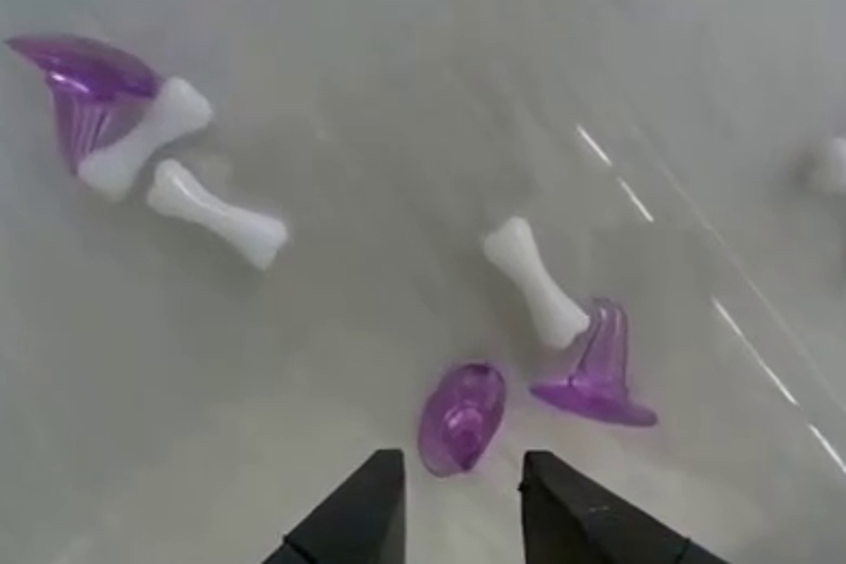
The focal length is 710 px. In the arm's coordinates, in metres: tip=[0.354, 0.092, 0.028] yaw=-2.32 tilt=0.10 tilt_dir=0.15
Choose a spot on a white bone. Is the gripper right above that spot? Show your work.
White bone: at (509, 247)
Spot straight below the gripper: (479, 421)
Offset right in the image: about 0.005 m
Offset up in the image: about 0.034 m
Image right, in the arm's axes = (cos(yaw), sin(yaw)) = (cos(-2.32), sin(-2.32)) = (-0.681, -0.732)
Image up, in the arm's axes = (-sin(yaw), cos(yaw)) = (0.732, -0.681)
Move = offset right * image right + offset up * image up = 0.005 * (-0.681, -0.732) + 0.034 * (0.732, -0.681) = (0.021, -0.027) m
Goal = tip + move = (0.354, 0.092) + (0.021, -0.027) = (0.375, 0.065) m
Length of the move = sqrt(0.021^2 + (-0.027)^2) = 0.034 m
Lined up (within 0.02 m)? 0.034 >= 0.02, so no
